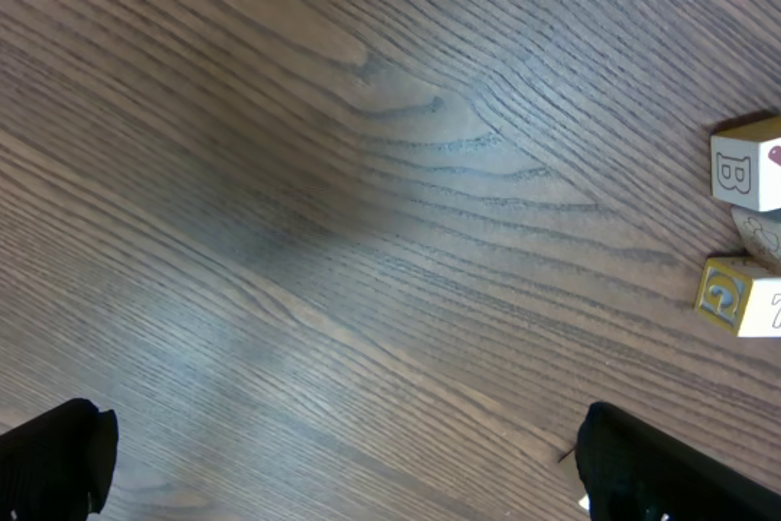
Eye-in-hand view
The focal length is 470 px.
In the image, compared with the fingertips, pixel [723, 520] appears lower.
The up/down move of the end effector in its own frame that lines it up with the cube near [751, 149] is 3 centimetres up.
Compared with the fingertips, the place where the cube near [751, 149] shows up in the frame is higher.
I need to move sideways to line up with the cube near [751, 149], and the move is 17 centimetres to the right.
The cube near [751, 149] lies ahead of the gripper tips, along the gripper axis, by 12 centimetres.
